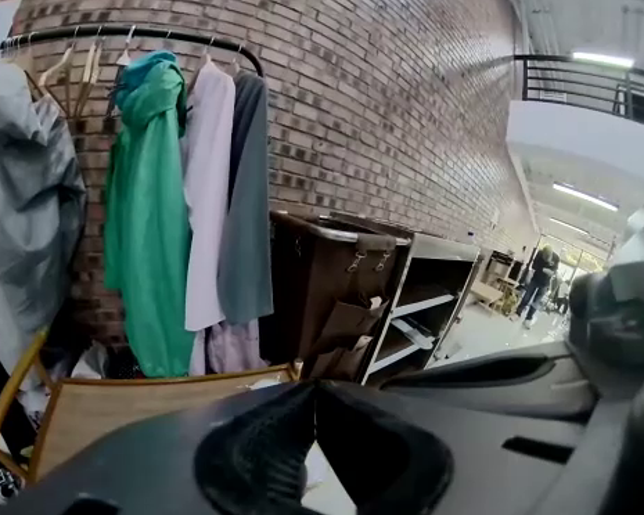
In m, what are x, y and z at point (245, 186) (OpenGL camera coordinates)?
(-0.148, 0.143, -0.394)

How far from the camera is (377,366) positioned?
902 millimetres

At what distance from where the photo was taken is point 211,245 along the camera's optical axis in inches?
15.53

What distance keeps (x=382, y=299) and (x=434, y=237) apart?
1.028ft

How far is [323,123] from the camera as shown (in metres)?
0.930

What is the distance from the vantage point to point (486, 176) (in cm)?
219.7

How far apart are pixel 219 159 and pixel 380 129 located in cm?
106.9

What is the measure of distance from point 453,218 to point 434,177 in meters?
0.635

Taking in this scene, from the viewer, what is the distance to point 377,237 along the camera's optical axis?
57.5cm

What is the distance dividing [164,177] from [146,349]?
1.265ft

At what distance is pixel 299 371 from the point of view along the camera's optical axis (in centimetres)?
54.9

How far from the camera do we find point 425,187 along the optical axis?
60.02 inches

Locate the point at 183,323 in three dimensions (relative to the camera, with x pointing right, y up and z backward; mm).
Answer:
(-312, -142, -399)

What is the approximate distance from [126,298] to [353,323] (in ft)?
2.040

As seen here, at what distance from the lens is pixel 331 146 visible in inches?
39.10

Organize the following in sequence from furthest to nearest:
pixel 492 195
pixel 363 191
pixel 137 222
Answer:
pixel 492 195 > pixel 363 191 > pixel 137 222

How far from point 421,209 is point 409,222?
0.180m

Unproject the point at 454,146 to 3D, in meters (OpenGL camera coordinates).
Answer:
(1.163, 1.008, -1.601)

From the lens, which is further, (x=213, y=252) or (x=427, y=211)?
(x=427, y=211)

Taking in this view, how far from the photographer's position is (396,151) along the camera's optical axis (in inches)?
48.84

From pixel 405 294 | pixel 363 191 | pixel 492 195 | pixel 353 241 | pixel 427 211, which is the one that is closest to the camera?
pixel 353 241

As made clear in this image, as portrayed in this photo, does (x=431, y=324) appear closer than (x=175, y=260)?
No

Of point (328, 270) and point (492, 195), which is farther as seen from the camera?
point (492, 195)
